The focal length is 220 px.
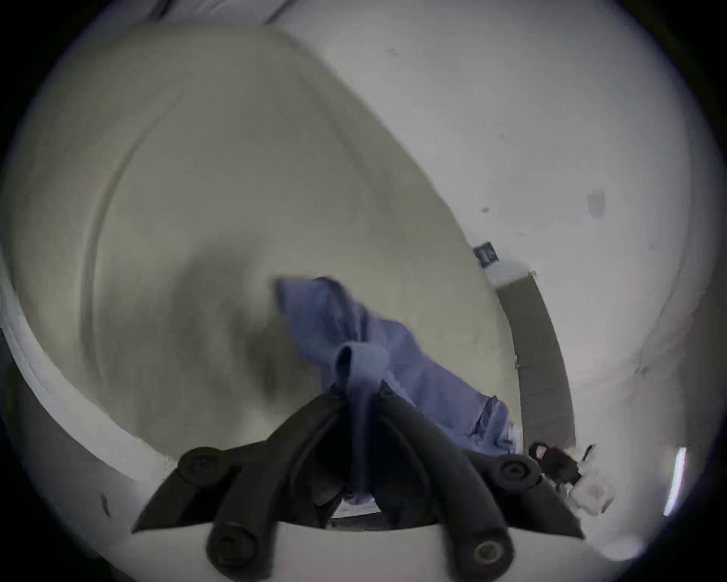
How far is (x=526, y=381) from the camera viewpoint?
0.832 metres

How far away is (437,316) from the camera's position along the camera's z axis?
37.2cm

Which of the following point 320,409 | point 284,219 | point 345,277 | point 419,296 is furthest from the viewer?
point 419,296

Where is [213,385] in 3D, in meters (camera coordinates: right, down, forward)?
(-0.091, 0.057, 0.102)

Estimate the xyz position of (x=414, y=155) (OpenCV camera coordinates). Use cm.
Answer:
(25.3, -69.1, 92.7)

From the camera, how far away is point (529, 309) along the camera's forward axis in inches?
42.02

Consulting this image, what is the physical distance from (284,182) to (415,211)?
0.383m

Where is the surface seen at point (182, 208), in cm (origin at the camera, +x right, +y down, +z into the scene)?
(-13.1, -6.0, 11.0)

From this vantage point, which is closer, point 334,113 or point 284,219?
point 284,219

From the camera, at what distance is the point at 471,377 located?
418 millimetres

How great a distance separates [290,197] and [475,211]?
3.918 ft

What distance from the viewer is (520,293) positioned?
118.3cm

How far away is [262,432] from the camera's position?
0.369 ft

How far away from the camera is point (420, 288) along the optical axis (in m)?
0.355

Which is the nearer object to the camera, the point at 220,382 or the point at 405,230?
the point at 220,382

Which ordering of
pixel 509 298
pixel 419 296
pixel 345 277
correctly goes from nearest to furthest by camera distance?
pixel 345 277
pixel 419 296
pixel 509 298

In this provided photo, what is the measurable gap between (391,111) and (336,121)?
0.673m

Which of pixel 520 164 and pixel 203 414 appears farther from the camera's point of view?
pixel 520 164

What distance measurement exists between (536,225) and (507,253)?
28.3 centimetres

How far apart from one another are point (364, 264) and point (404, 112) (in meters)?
0.987

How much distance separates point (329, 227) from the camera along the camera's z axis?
22.9 cm

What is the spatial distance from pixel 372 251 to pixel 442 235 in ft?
1.471

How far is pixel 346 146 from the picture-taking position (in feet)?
1.130
